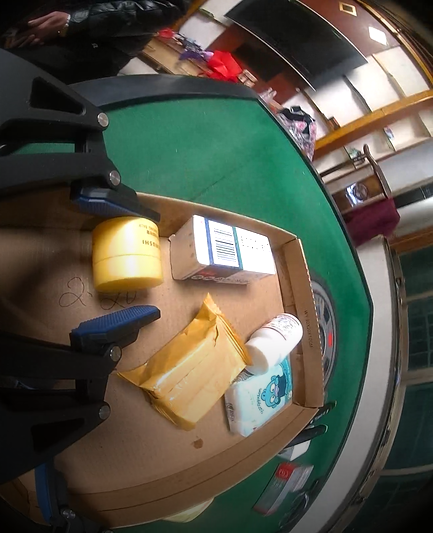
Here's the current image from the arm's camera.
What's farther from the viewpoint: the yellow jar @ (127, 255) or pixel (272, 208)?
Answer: Pixel (272, 208)
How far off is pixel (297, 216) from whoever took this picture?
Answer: Around 0.314 m
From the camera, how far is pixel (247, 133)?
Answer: Around 0.297 m
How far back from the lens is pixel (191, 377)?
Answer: Around 0.107 m
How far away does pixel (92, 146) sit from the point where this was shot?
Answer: Around 0.064 m
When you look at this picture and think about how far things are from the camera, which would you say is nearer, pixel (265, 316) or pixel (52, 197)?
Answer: Pixel (52, 197)
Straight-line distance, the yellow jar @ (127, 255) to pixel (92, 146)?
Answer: Around 0.054 m
